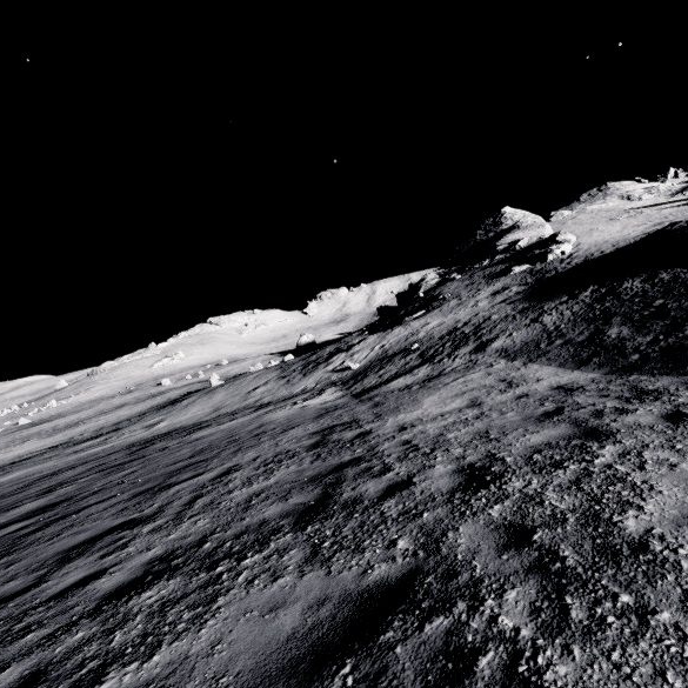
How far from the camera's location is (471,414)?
341 inches

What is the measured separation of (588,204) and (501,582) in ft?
265

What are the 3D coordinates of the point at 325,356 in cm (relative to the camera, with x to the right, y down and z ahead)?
(-166, 115, 3306)

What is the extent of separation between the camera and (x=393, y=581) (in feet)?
10.0

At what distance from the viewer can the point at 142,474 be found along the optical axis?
11.4 m

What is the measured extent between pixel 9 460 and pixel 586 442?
4201 centimetres

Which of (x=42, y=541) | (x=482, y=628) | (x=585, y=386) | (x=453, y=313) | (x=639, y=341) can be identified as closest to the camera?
(x=482, y=628)

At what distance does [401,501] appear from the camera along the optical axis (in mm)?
4604

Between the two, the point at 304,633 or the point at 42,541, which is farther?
the point at 42,541

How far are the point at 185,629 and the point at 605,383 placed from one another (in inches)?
371

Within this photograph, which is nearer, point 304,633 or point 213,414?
point 304,633

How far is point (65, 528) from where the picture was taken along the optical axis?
7.53 m

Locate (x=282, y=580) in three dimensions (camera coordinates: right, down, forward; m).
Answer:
(-0.57, 2.18, 3.53)

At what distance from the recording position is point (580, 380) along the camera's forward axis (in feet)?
32.8

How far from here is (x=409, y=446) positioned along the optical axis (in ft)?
23.0

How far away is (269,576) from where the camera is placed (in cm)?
366

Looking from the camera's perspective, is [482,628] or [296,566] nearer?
[482,628]

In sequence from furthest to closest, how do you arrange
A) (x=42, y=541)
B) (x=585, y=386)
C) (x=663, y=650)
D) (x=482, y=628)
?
(x=585, y=386) > (x=42, y=541) > (x=482, y=628) > (x=663, y=650)

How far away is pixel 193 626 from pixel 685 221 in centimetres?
3335

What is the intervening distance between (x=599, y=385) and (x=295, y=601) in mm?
8600

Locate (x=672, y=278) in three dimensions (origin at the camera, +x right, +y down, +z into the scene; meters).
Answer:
(13.95, -2.79, 16.04)

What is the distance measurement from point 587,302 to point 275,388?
2066 cm

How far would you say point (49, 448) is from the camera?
3295 cm
